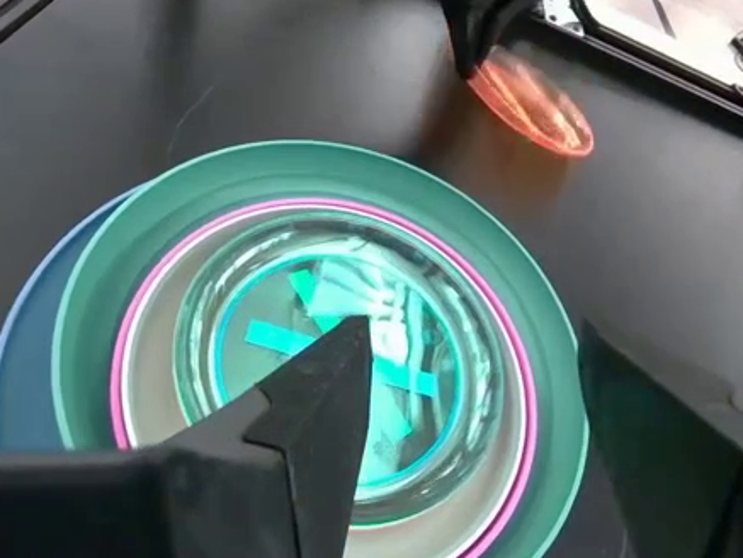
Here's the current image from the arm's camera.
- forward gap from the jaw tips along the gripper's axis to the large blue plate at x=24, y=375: 9.9 cm
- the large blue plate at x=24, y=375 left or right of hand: left
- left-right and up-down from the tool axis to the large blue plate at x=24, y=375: left: 17.6 cm; down: 6.9 cm
